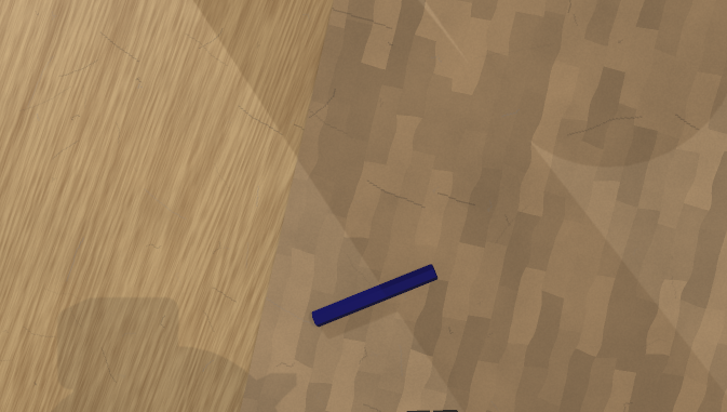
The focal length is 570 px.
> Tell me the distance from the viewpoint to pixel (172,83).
241 millimeters.
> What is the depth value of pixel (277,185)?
242 millimeters.
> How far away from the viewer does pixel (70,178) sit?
244 millimeters.
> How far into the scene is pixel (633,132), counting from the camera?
234 millimeters.
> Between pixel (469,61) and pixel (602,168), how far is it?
71 millimeters.
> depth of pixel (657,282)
236 millimeters.
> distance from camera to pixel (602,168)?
235 millimeters.
